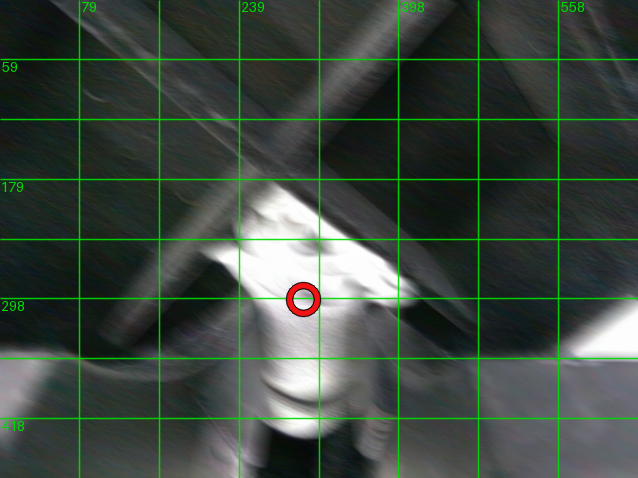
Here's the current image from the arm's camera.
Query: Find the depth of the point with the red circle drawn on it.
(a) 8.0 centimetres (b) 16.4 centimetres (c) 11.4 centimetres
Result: (c) 11.4 centimetres
